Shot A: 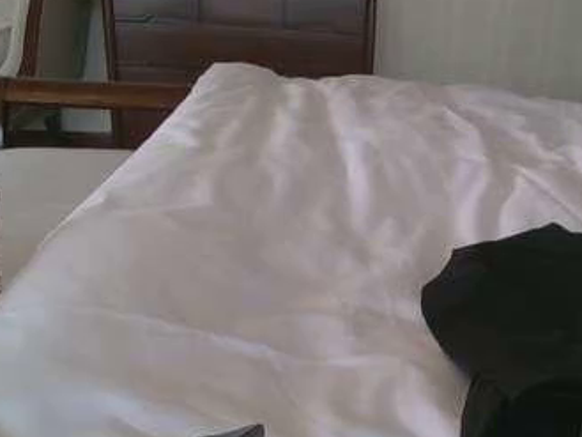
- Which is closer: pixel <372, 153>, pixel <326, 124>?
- Looks like pixel <372, 153>.
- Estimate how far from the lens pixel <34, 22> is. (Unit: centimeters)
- I'd say 282.0 centimetres.
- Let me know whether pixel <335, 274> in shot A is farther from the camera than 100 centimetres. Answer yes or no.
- no
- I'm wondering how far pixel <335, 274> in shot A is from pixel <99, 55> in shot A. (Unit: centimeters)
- Somewhere around 305.8 centimetres.
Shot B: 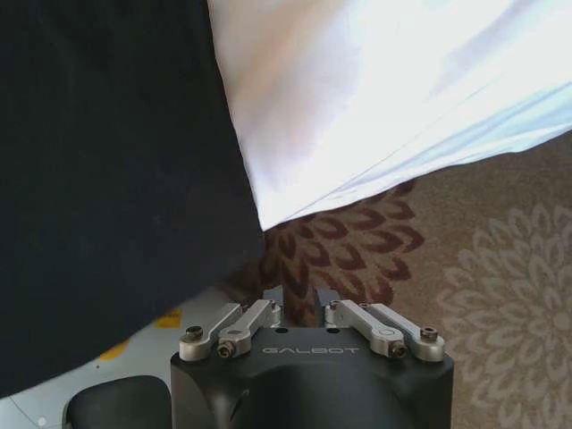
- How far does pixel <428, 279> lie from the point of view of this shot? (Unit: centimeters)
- Its depth is about 84.5 centimetres.
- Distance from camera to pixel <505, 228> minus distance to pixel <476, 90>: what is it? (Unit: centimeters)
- Roughly 60.8 centimetres farther from the camera.
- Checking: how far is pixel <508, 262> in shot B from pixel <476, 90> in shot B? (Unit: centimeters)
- The distance is about 76.1 centimetres.
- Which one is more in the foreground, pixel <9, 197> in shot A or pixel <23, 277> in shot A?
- That's pixel <23, 277> in shot A.
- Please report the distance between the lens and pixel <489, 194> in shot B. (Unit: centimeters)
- It's 82.2 centimetres away.
